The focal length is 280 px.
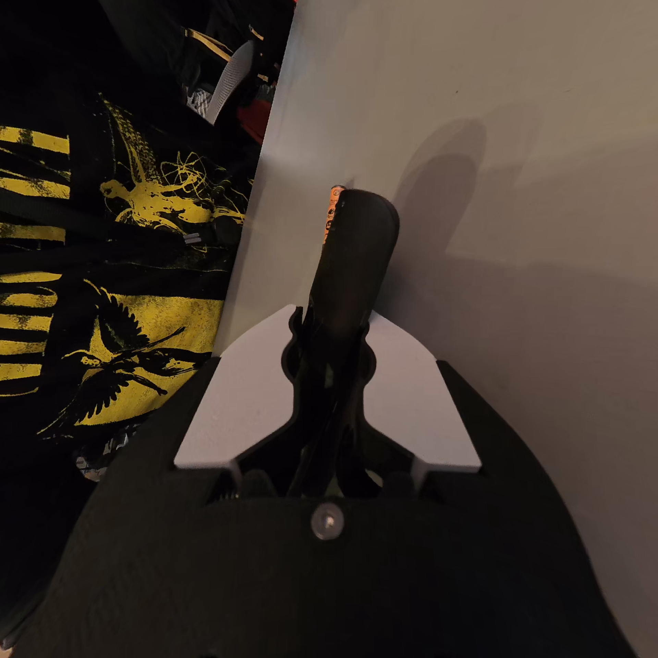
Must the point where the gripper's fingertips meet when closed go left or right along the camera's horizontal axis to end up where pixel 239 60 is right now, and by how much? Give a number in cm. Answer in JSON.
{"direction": "left", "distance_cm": 13.5}

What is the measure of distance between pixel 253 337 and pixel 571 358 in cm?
10.3

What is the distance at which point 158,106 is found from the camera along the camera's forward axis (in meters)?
0.281

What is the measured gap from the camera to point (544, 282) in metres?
0.090

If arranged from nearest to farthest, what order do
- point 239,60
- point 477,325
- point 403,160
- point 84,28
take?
point 477,325 < point 403,160 < point 84,28 < point 239,60

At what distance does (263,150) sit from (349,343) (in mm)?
283

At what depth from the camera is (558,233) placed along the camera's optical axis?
0.090m

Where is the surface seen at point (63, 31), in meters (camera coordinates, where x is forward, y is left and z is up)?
(0.233, 0.224, 0.251)

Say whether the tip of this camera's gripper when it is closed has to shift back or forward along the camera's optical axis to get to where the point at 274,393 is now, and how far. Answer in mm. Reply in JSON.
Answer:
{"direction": "back", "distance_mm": 64}

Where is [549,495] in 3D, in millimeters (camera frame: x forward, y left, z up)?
(58, -46, -35)

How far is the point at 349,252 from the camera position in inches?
4.11

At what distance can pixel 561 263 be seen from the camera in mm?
88

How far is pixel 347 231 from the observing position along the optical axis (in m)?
0.104

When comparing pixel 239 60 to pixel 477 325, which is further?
pixel 239 60

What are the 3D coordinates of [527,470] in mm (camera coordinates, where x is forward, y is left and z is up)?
(62, -45, -32)

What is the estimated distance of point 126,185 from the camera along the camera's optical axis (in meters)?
0.257

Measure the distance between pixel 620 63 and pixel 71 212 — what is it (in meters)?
0.339

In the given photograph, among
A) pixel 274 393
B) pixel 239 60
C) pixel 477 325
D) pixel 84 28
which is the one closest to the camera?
pixel 274 393

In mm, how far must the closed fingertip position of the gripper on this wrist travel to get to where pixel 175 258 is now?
221

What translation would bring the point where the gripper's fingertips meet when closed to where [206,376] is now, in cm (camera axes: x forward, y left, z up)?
(-5.9, 3.8, -2.3)

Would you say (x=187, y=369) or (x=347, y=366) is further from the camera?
(x=187, y=369)

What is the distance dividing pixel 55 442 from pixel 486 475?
1.186ft

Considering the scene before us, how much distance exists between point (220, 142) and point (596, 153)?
1.138 feet

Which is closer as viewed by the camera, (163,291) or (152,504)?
(152,504)

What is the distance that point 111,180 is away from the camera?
9.84 inches

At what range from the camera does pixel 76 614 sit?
0.041 meters

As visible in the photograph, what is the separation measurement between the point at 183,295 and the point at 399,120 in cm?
25.1
